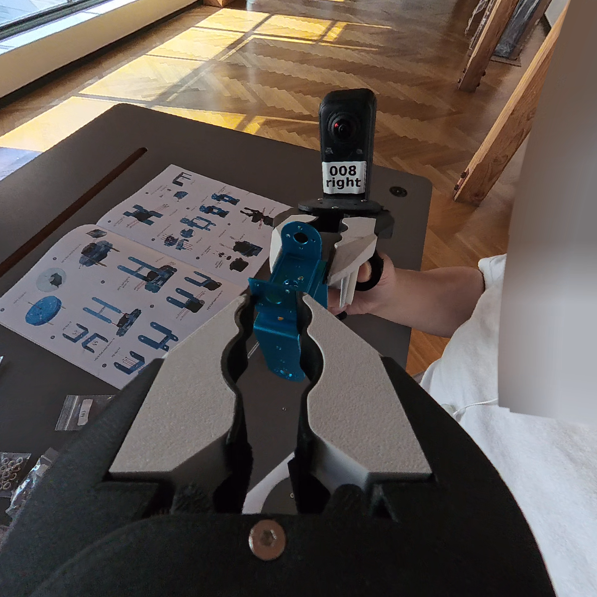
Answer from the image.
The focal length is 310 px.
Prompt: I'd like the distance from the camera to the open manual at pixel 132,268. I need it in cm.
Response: 44.0 centimeters

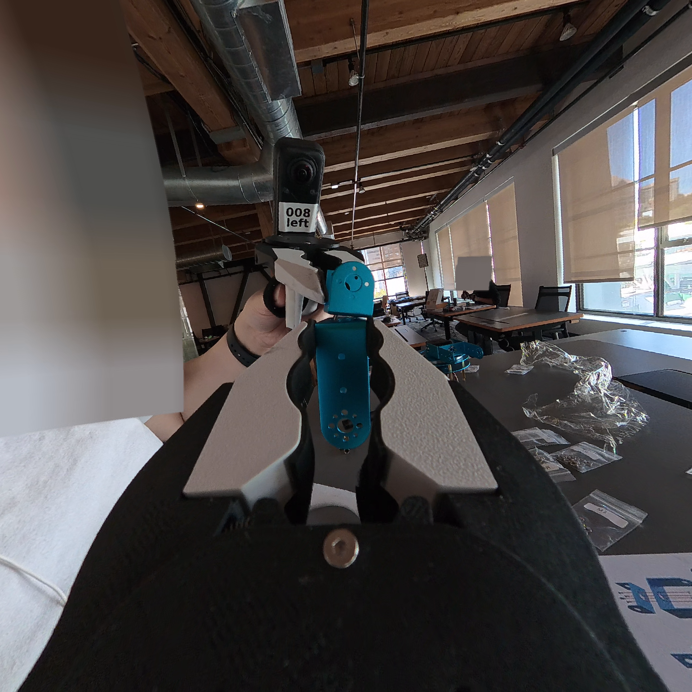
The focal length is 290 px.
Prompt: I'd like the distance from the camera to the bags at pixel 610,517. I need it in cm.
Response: 26.2 centimeters

